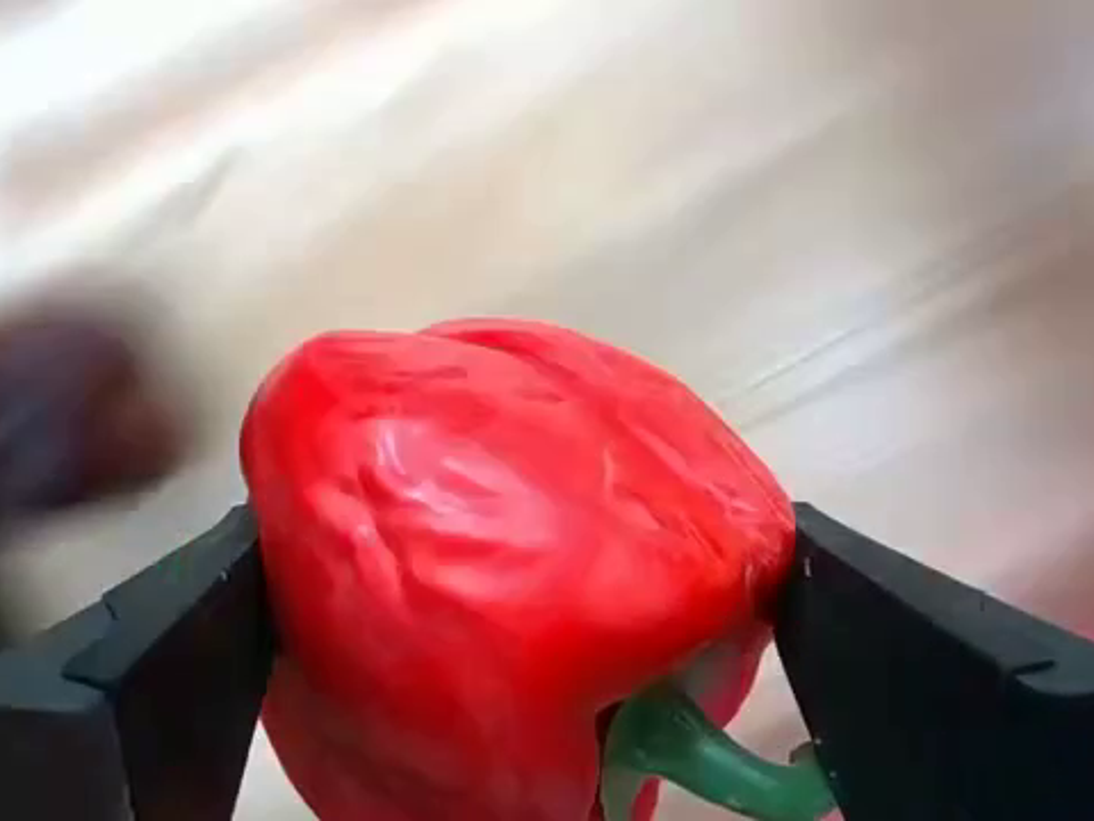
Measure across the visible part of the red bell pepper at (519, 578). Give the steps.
True span ≈ 6.5 cm
Edge pixels: (272, 598), (790, 557)
Span in the image = sqrt((790 - 272)^2 + (598 - 557)^2) = 520 px
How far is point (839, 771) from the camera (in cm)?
8.7
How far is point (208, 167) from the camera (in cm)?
21.9
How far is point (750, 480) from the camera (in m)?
0.094
